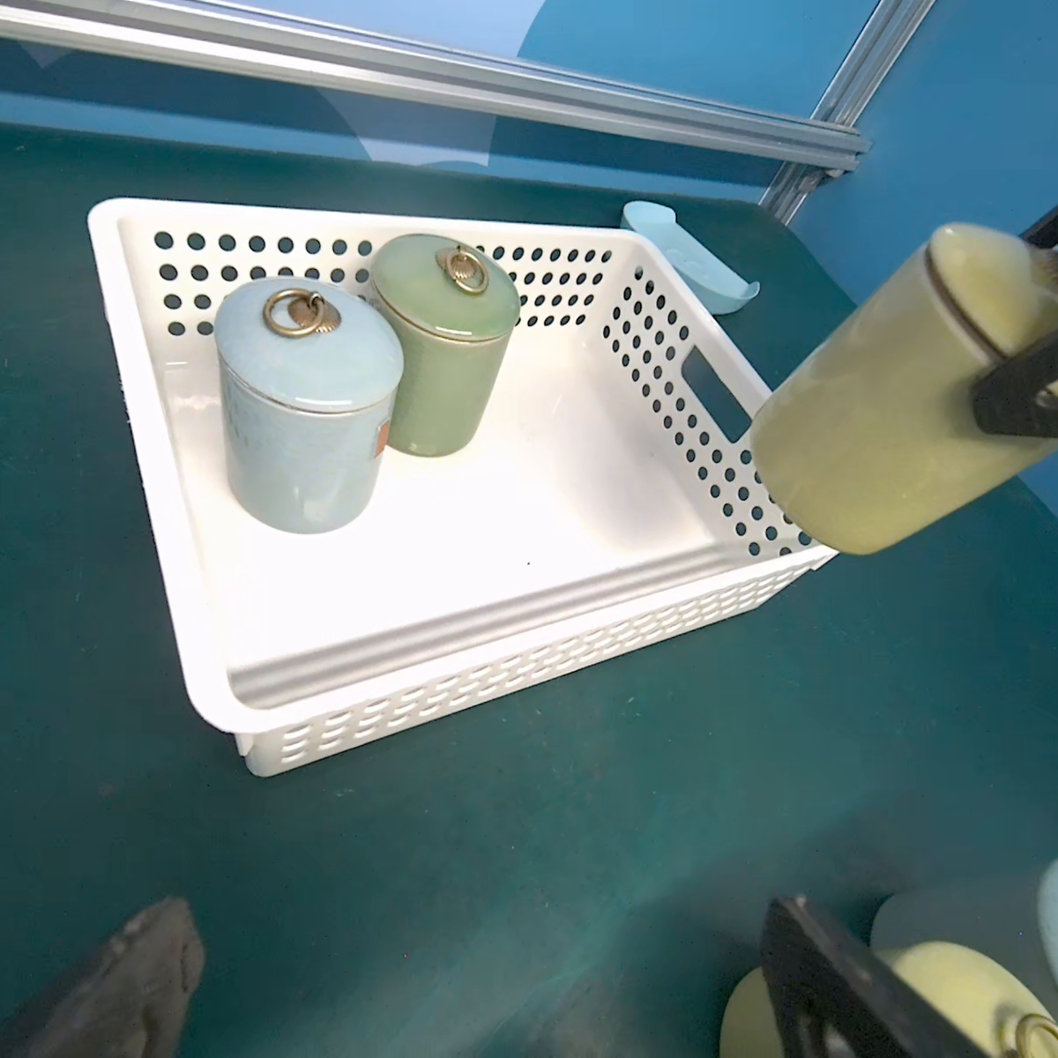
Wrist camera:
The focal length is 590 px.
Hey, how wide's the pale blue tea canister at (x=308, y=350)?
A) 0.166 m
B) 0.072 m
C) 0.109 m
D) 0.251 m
B
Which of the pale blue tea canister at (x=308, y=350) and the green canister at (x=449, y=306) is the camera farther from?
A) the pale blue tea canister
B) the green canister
B
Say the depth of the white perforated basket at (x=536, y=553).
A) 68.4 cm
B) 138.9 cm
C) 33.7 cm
C
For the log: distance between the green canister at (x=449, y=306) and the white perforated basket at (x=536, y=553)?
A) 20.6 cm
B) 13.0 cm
B
